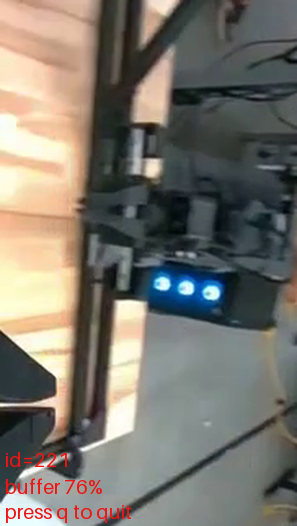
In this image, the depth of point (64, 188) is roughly 0.77 m.
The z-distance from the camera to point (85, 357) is 0.83 m.
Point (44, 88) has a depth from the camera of 0.72 m.
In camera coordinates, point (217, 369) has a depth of 3.20 m.
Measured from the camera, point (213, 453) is 3.31 m away.
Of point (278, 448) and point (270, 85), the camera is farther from point (278, 448).
